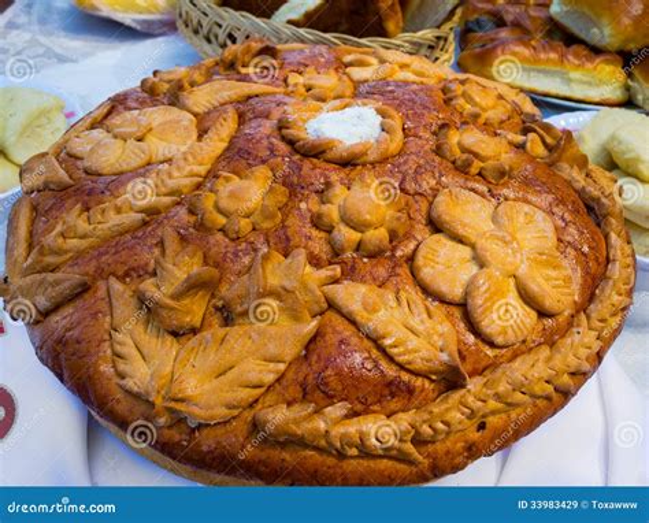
- More than 200 mm wide: is that true of the dough flower decoration at column 494, row 264?
- No
- depth of the dough leaf decoration at column 134, row 200
Answer in a sentence.
- The dough leaf decoration at column 134, row 200 appears at a camera distance of 518 mm.
- If I'm looking through this camera, how far away is the dough flower decoration at column 494, row 264? Answer in a sentence.
- The estimated depth of the dough flower decoration at column 494, row 264 from the camera is 492 mm.
